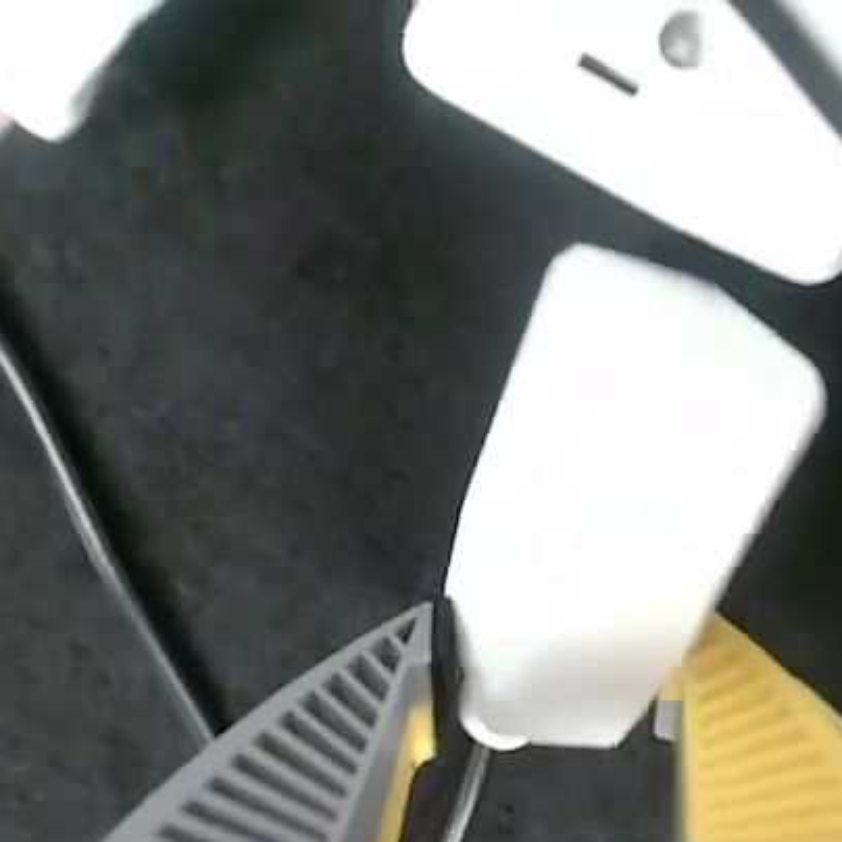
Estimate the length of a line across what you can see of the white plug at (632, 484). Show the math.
Actual span ≈ 5.7 cm
Edges: (538, 745), (705, 284)
Span in pixels = √((705 - 538)² + (745 - 284)²) = 490 px
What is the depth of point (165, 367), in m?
0.127
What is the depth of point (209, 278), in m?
0.124
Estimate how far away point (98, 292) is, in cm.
12.6
